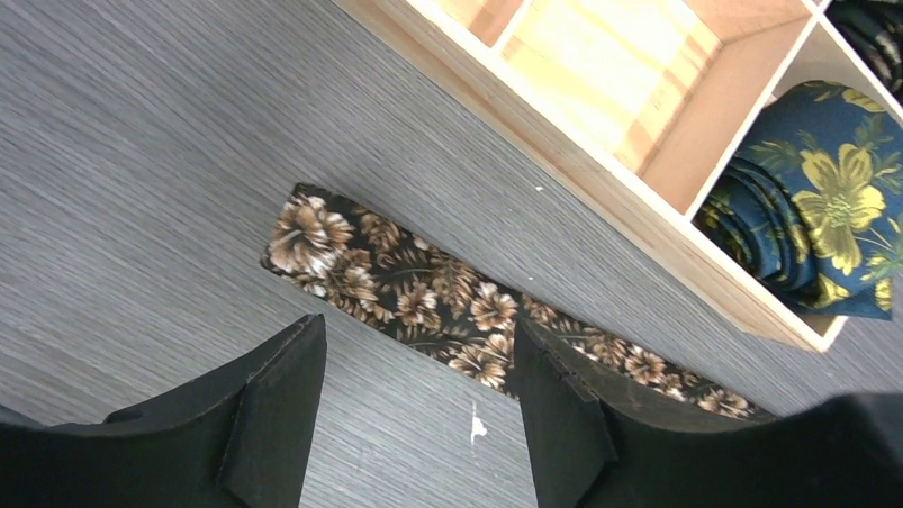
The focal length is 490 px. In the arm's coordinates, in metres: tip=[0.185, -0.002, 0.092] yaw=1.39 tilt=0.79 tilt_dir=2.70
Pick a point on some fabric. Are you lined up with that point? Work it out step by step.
Fabric: at (802, 210)
Where the gripper would land if it went straight down: (375, 291)
Gap right in the picture: about 0.167 m
Gap up in the picture: about 0.039 m
Picture right, in the arm's axes = (cos(yaw), sin(yaw)) = (cos(1.39), sin(1.39)) = (0.180, 0.984)
Picture up, in the arm's axes = (-sin(yaw), cos(yaw)) = (-0.984, 0.180)
Move = gap right * picture right + gap up * picture up = 0.167 * (0.180, 0.984) + 0.039 * (-0.984, 0.180) = (-0.008, 0.171) m
Goal = tip + move = (0.185, -0.002) + (-0.008, 0.171) = (0.177, 0.169) m
Distance to move = sqrt((-0.008)^2 + 0.171^2) = 0.171 m
Lined up (within 0.02 m)? 0.171 >= 0.02, so no
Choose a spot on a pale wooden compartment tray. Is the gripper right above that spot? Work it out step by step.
Pale wooden compartment tray: at (623, 87)
Where the gripper would land if it went straight down: (375, 291)
Gap right in the picture: about 0.124 m
Gap up in the picture: about 0.100 m
Picture right, in the arm's axes = (cos(yaw), sin(yaw)) = (cos(1.39), sin(1.39)) = (0.180, 0.984)
Picture up, in the arm's axes = (-sin(yaw), cos(yaw)) = (-0.984, 0.180)
Move = gap right * picture right + gap up * picture up = 0.124 * (0.180, 0.984) + 0.100 * (-0.984, 0.180) = (-0.076, 0.140) m
Goal = tip + move = (0.185, -0.002) + (-0.076, 0.140) = (0.109, 0.138) m
Distance to move = sqrt((-0.076)^2 + 0.140^2) = 0.159 m
Lined up (within 0.02 m)? 0.159 >= 0.02, so no
